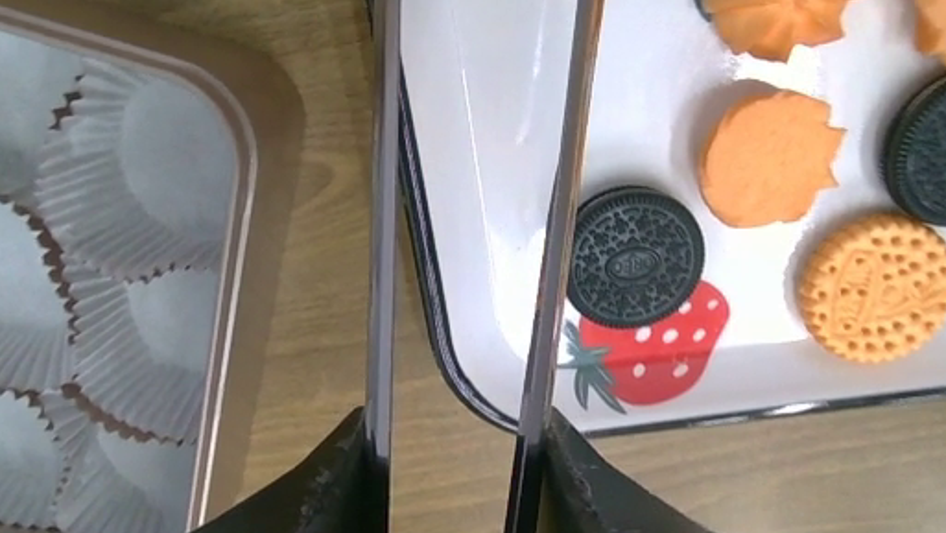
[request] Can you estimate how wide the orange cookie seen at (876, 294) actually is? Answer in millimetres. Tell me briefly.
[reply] Something like 47 mm.
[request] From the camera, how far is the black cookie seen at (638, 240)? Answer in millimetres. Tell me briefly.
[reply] That's 225 mm.
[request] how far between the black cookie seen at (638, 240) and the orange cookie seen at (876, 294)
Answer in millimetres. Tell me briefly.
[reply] 80 mm or so.
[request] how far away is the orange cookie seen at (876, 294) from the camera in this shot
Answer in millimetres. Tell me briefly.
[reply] Close to 230 mm.
